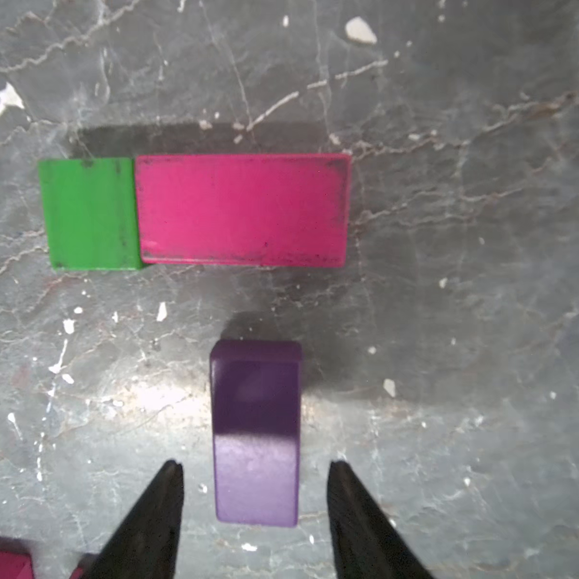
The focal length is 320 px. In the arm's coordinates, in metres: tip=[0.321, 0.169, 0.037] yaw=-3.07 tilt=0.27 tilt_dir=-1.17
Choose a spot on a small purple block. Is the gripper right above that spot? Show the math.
Small purple block: at (255, 370)
Going straight down, the gripper lands at: (264, 455)
Offset right in the image ≈ -0.003 m
Offset up in the image ≈ 0.027 m
Image right, in the arm's axes = (cos(yaw), sin(yaw)) = (cos(-3.07), sin(-3.07)) = (-0.997, -0.072)
Image up, in the arm's axes = (-sin(yaw), cos(yaw)) = (0.072, -0.997)
Move = offset right × image right + offset up × image up = -0.003 × (-0.997, -0.072) + 0.027 × (0.072, -0.997) = (0.005, -0.027) m
Target = tip + move = (0.321, 0.169) + (0.005, -0.027) = (0.326, 0.142) m
Length of the move = √(0.005² + (-0.027)²) = 0.027 m
Lined up (within 0.02 m)? 0.027 ≥ 0.02, so no
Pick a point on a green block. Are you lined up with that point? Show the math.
Green block: at (88, 187)
Going straight down, the gripper lands at: (264, 455)
Offset right in the image ≈ -0.052 m
Offset up in the image ≈ 0.077 m
Image right, in the arm's axes = (cos(yaw), sin(yaw)) = (cos(-3.07), sin(-3.07)) = (-0.997, -0.072)
Image up, in the arm's axes = (-sin(yaw), cos(yaw)) = (0.072, -0.997)
Move = offset right × image right + offset up × image up = -0.052 × (-0.997, -0.072) + 0.077 × (0.072, -0.997) = (0.057, -0.073) m
Target = tip + move = (0.321, 0.169) + (0.057, -0.073) = (0.378, 0.096) m
Length of the move = √(0.057² + (-0.073)²) = 0.093 m
Lined up (within 0.02 m)? 0.093 ≥ 0.02, so no
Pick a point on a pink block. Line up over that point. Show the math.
Pink block: at (239, 210)
Going straight down, the gripper lands at: (264, 455)
Offset right in the image ≈ -0.008 m
Offset up in the image ≈ 0.071 m
Image right, in the arm's axes = (cos(yaw), sin(yaw)) = (cos(-3.07), sin(-3.07)) = (-0.997, -0.072)
Image up, in the arm's axes = (-sin(yaw), cos(yaw)) = (0.072, -0.997)
Move = offset right × image right + offset up × image up = -0.008 × (-0.997, -0.072) + 0.071 × (0.072, -0.997) = (0.013, -0.070) m
Target = tip + move = (0.321, 0.169) + (0.013, -0.070) = (0.334, 0.099) m
Length of the move = √(0.013² + (-0.070)²) = 0.071 m
Lined up before moving (within 0.02 m)? 0.071 ≥ 0.02, so no
